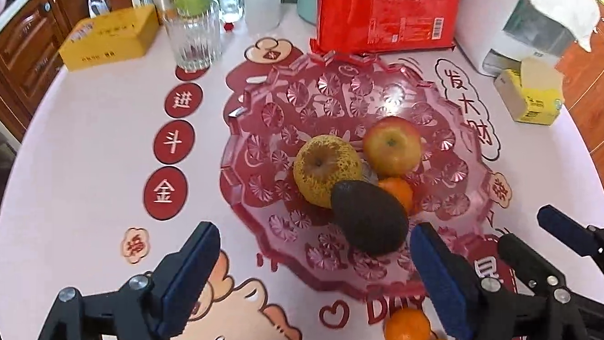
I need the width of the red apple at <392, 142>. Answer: 6.3 cm.
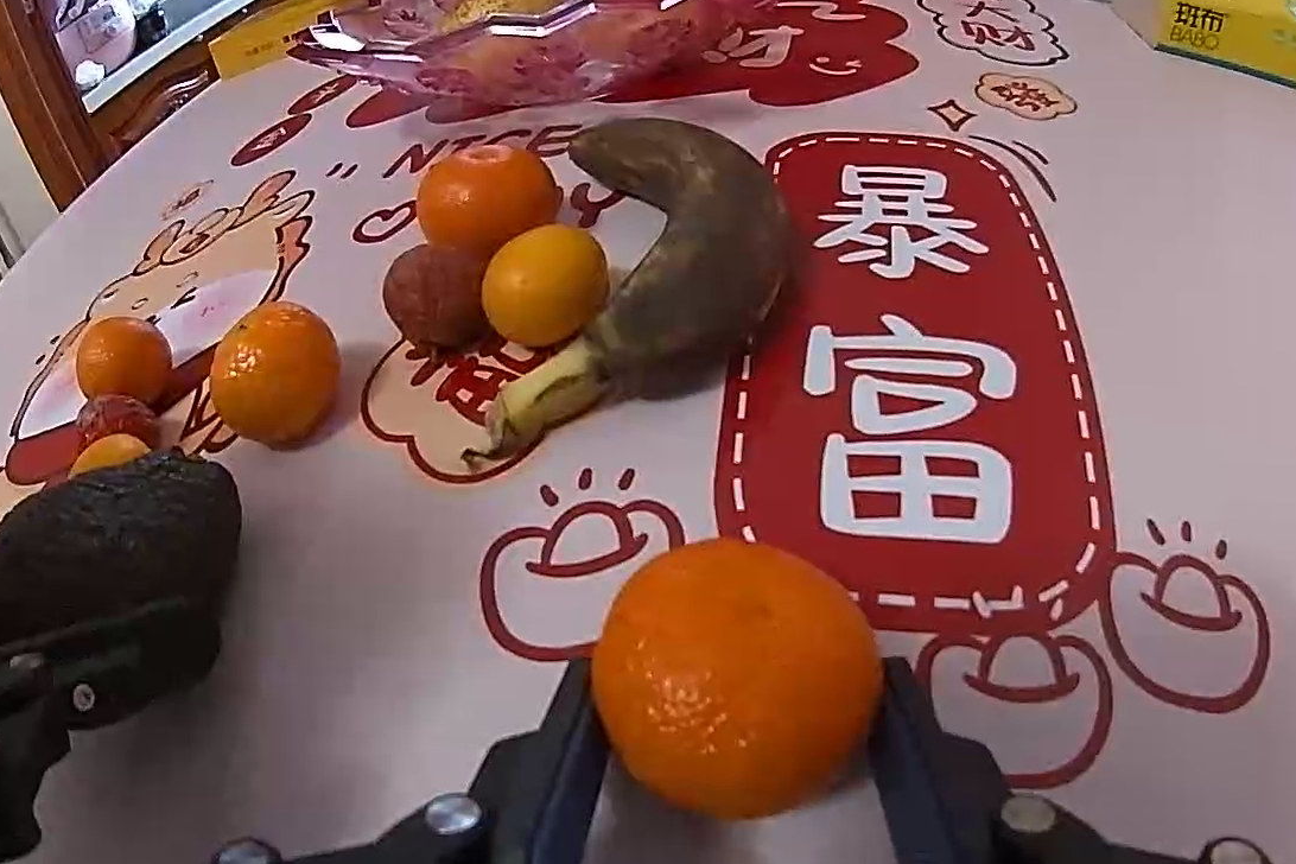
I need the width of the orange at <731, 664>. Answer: 4.3 cm.
